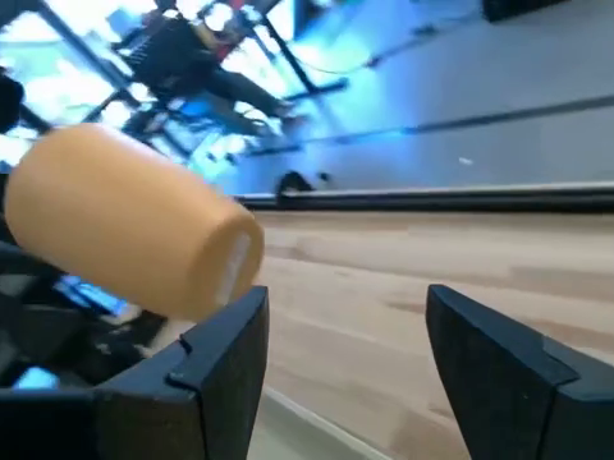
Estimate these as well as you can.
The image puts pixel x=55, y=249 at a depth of 0.186 m.
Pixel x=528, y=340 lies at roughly 0.073 m from the camera.
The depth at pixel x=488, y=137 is 1.979 m.
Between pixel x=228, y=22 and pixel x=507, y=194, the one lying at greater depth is pixel x=228, y=22.
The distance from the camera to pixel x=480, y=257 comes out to 0.441 m.
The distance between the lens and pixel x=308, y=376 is 0.468 m.
